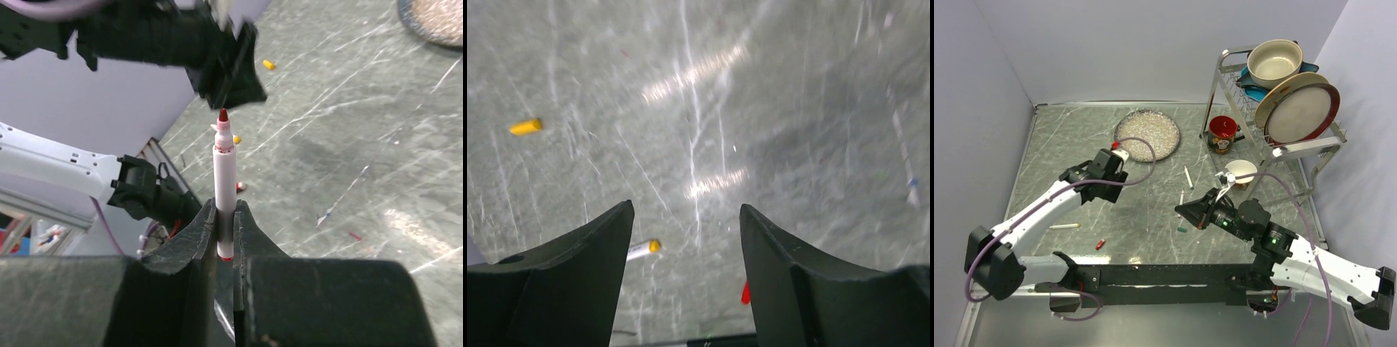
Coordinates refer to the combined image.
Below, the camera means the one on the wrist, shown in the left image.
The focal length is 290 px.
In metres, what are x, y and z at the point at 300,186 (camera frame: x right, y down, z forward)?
(0.092, 0.022, 0.415)

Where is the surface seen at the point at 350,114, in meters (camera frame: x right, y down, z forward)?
(0.168, -0.085, 0.418)

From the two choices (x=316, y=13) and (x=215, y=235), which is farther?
(x=316, y=13)

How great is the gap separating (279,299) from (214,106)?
0.992ft

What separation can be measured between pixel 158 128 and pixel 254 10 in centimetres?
40.2

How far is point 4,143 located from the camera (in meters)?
0.37

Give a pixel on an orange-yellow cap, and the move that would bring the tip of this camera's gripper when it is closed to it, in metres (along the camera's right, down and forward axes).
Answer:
(269,64), offset (0.073, -0.242, 0.439)

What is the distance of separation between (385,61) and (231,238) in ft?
1.44

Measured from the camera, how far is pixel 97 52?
0.25m

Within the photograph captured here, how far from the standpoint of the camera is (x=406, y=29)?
419 millimetres

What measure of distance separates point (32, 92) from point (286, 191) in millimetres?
576

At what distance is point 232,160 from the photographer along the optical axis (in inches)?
4.28

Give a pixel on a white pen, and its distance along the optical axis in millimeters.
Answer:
[226, 171], 110 millimeters

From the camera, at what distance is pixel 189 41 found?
272 millimetres

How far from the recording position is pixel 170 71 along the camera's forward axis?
28.04 inches

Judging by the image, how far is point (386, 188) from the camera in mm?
338

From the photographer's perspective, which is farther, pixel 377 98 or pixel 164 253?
pixel 377 98

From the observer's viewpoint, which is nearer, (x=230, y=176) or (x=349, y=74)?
(x=230, y=176)

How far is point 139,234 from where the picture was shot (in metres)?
0.61
